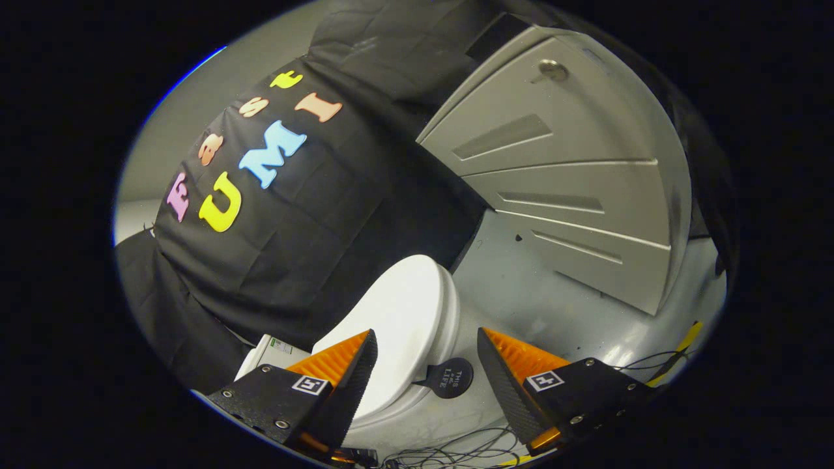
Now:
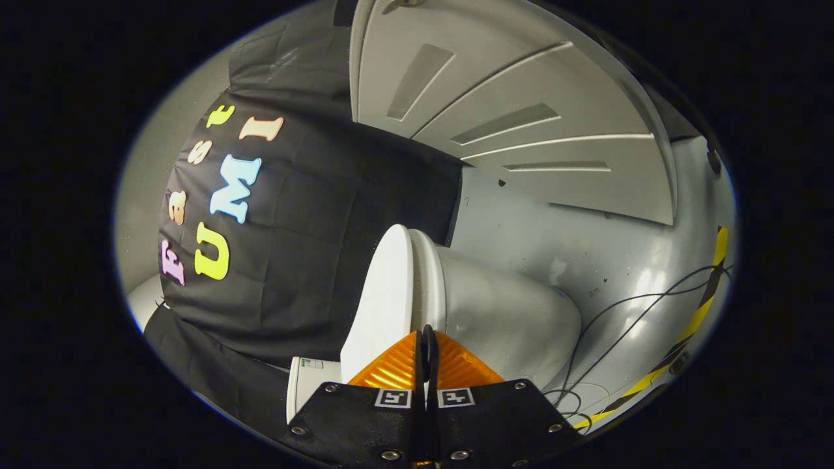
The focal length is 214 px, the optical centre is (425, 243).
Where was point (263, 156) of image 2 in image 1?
[310, 134]
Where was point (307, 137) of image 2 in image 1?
[356, 132]
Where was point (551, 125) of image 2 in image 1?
[592, 216]
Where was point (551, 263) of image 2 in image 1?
[533, 321]
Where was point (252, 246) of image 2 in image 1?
[264, 213]
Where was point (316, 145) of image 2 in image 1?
[364, 143]
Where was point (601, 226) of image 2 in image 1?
[593, 301]
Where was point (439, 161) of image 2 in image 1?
[467, 196]
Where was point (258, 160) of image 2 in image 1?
[303, 136]
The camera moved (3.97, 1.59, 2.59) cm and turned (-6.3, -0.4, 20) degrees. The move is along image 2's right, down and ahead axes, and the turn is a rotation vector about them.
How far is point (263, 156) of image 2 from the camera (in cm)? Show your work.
Same point in image 1: (310, 134)
Lens distortion: too large to triangulate
Depth by eye ≈ 77.7 cm
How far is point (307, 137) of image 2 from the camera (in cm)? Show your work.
Same point in image 1: (356, 132)
Lens distortion: too large to triangulate
Depth by eye ≈ 85.1 cm
